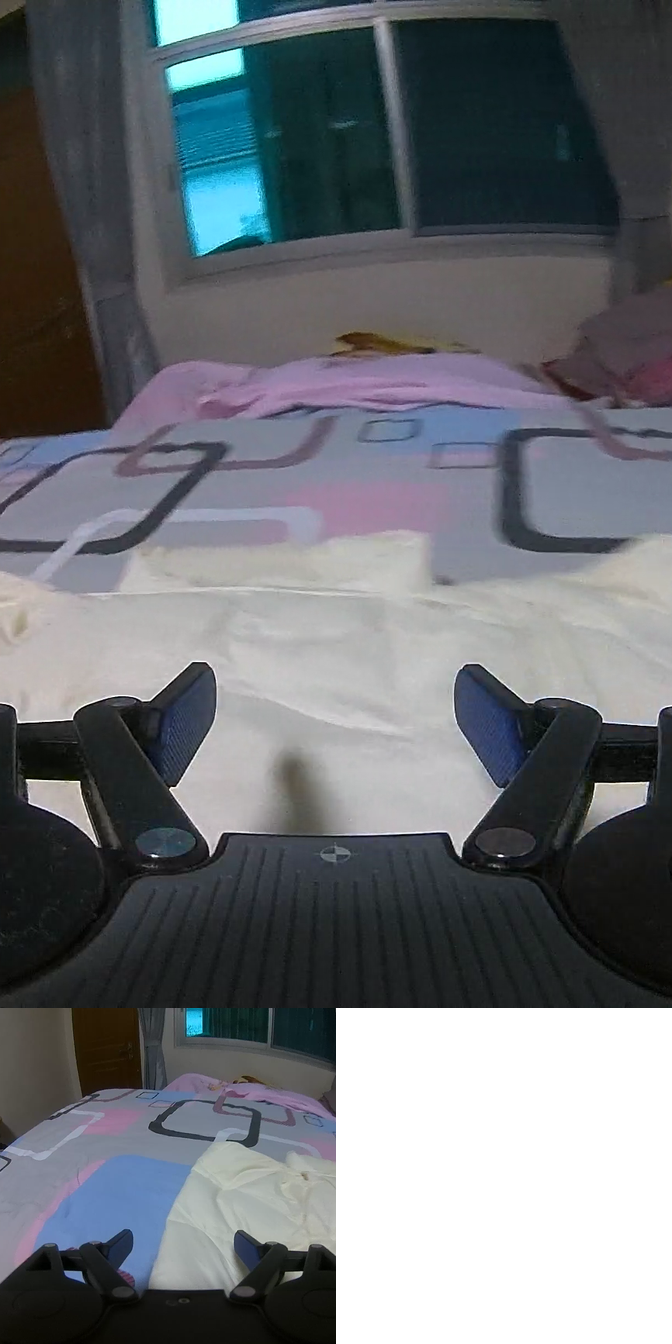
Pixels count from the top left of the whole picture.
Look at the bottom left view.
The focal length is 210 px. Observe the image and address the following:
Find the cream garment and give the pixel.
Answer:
(286, 1218)

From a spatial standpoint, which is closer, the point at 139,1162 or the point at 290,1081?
the point at 139,1162

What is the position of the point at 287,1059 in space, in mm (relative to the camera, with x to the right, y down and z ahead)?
(1056, -1085, 1434)

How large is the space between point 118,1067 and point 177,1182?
2033mm

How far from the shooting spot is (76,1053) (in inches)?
75.61

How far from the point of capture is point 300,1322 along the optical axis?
0.037 meters

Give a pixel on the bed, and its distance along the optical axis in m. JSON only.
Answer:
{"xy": [123, 1190], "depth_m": 0.312}

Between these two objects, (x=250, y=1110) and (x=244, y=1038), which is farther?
(x=244, y=1038)

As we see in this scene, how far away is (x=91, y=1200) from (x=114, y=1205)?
38 millimetres

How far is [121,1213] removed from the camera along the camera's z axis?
27.3cm

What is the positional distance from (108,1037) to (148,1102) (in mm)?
1732

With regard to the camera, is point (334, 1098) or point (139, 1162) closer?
point (139, 1162)

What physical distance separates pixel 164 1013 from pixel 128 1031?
0.401m

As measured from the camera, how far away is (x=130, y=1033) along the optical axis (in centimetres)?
165.3

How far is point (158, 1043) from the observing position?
1.612 metres

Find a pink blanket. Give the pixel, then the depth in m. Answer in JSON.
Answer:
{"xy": [258, 1092], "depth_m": 0.757}

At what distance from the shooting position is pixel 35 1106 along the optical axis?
1790 millimetres

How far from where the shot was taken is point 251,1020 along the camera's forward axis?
136.3 centimetres

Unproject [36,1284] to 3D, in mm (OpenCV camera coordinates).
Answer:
(-49, 38, 56)

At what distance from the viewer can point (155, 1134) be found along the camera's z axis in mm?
449
